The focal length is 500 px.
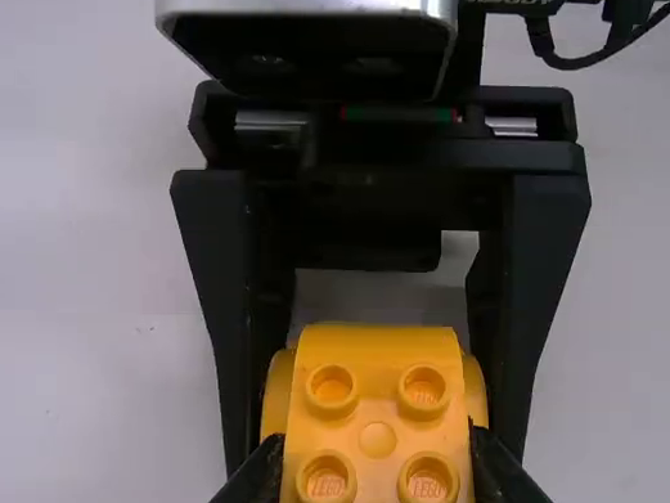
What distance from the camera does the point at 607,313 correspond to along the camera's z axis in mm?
172

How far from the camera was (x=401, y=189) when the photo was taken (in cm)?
13.0

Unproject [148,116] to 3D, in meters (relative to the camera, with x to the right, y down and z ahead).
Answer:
(-0.091, -0.066, 0.256)

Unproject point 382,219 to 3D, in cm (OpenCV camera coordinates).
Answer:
(1.5, -1.0, 15.3)

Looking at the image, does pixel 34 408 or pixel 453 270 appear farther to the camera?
pixel 453 270

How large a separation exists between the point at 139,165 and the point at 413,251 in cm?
13.4

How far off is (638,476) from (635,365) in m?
0.038

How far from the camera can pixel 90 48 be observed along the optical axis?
304mm

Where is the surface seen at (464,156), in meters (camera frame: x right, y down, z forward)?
(0.030, -0.022, 0.116)

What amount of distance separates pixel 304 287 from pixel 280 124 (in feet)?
0.231

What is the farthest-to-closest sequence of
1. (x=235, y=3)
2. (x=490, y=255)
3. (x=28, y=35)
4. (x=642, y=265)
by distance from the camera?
(x=28, y=35), (x=642, y=265), (x=490, y=255), (x=235, y=3)

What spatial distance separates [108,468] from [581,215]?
0.140m

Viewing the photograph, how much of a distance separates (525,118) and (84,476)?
0.151m

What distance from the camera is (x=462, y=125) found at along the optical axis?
0.390 ft

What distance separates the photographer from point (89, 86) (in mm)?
275

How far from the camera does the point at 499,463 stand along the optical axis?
0.074 m

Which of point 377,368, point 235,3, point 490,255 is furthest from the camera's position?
point 490,255

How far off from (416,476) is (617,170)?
204 millimetres

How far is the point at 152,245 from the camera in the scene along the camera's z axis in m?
0.197

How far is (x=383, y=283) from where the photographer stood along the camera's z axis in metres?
0.183

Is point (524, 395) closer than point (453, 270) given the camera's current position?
Yes

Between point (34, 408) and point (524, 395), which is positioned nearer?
point (524, 395)

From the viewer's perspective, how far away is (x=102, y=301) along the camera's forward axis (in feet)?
0.588
